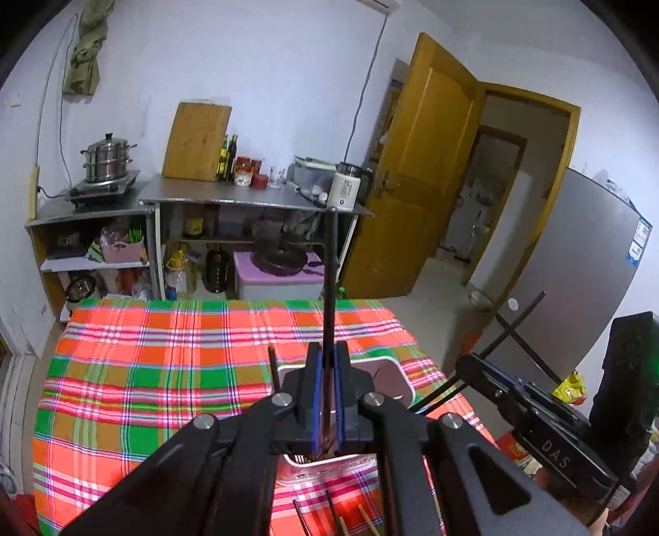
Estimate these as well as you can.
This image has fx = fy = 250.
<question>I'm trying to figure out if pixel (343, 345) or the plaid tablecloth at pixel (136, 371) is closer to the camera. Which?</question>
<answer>Pixel (343, 345).</answer>
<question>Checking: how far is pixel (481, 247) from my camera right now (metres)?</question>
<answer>2.594 m.</answer>
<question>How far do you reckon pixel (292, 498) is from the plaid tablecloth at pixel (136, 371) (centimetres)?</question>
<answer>28.8 cm.</answer>
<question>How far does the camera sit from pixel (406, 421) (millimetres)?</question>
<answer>65 mm.</answer>
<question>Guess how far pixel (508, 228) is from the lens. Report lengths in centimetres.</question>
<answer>222.9 cm.</answer>
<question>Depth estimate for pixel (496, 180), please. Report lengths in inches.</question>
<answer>106.6 in.</answer>
